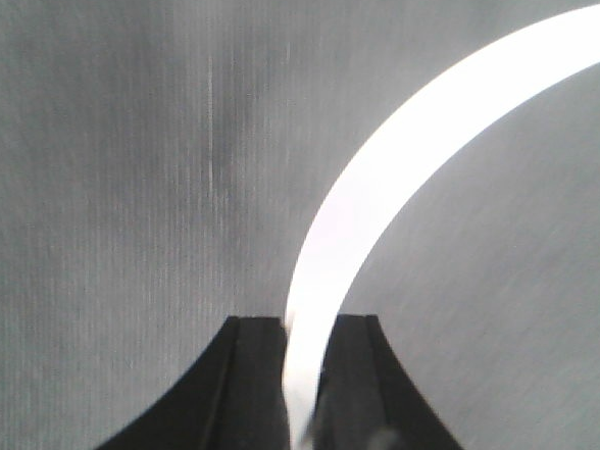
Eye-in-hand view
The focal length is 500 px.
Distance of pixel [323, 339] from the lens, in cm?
9.7 centimeters, roughly.
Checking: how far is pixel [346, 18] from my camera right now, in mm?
Estimated at 225 millimeters.
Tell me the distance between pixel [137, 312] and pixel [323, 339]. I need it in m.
My estimate is 0.148 meters.
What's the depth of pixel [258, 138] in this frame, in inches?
About 8.8 inches.
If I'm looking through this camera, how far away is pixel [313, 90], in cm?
Its depth is about 22.6 centimeters.
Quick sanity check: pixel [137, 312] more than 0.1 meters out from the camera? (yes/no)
yes
